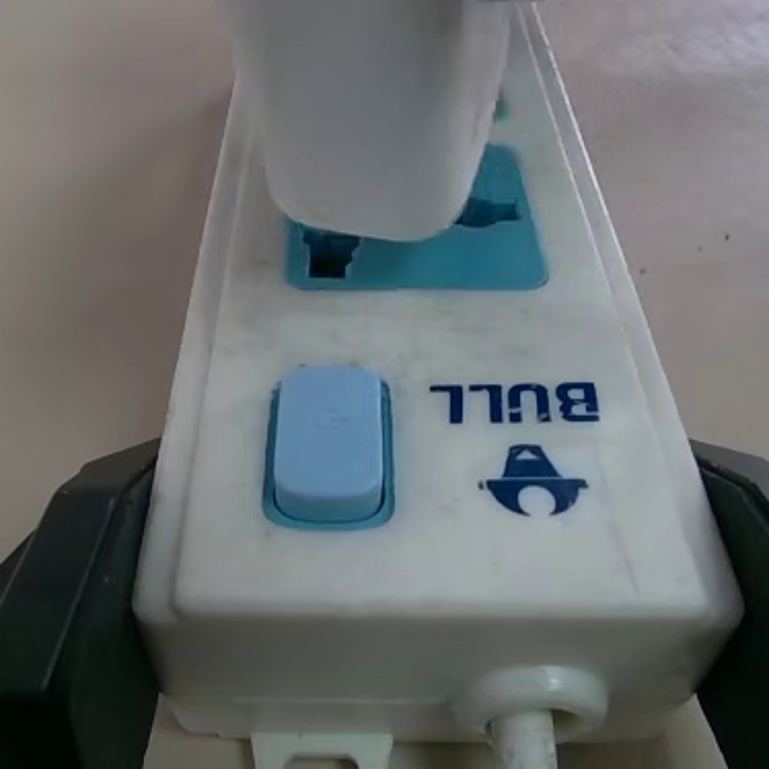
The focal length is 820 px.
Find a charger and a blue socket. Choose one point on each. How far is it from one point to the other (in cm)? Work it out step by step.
Charger: at (362, 70), depth ≈ 7.4 cm
Blue socket: at (496, 243), depth ≈ 11.1 cm
Difference across the image ≈ 2.2 cm
Depth difference = 11.1 - 7.4 = 3.7 cm
Distance = √(difference across the image² + depth difference²) = √(2.2² + 3.7²) = 4.3 cm
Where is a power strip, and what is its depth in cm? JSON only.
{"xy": [434, 500], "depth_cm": 8.3}
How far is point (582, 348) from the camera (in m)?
0.098
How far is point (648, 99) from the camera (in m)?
0.213
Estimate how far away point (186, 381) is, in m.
0.097
